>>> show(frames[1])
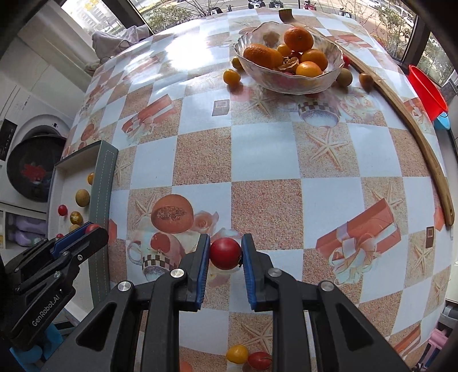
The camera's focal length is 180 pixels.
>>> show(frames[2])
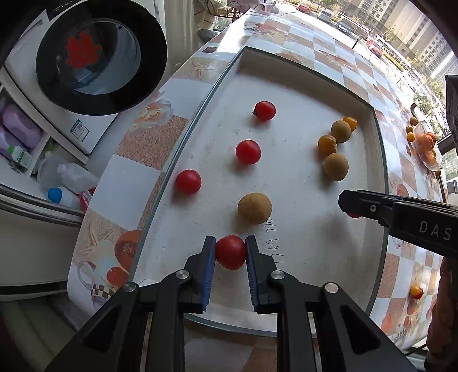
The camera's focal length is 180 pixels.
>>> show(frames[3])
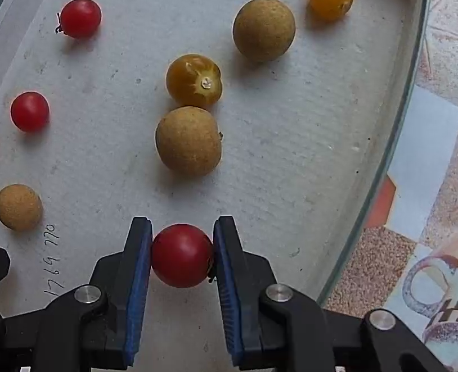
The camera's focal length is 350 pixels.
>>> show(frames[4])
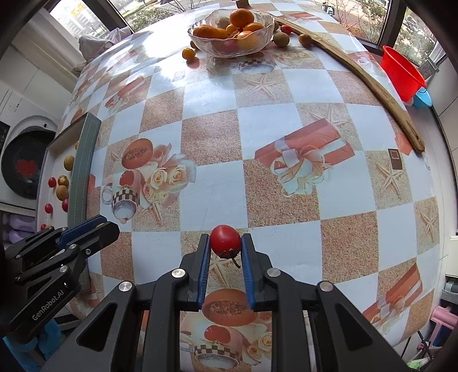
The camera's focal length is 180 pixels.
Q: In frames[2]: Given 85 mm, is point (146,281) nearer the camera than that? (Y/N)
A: N
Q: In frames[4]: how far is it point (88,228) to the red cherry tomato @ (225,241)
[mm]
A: 133 mm
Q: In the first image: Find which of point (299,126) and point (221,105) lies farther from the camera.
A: Point (221,105)
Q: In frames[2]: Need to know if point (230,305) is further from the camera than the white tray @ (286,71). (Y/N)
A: N
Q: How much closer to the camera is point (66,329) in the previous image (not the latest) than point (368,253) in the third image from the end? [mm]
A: 76 mm
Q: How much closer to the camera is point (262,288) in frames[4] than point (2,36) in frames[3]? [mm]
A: 85 mm
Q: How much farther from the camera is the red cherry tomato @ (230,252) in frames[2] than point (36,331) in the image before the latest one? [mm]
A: 43 mm
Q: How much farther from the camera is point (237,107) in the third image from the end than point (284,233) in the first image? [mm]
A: 31 mm
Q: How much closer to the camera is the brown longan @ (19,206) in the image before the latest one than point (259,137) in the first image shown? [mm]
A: 26 mm
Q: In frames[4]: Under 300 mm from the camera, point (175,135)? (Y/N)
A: Y
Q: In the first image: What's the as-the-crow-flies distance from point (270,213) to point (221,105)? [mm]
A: 137 mm
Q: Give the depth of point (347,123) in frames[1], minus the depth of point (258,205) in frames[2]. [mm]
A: 20 mm
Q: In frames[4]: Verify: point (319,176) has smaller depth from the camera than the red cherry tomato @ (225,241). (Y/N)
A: N
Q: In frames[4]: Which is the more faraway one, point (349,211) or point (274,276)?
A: Point (349,211)
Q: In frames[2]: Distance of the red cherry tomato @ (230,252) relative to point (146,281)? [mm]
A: 74 mm
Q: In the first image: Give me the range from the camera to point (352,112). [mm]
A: 147 mm
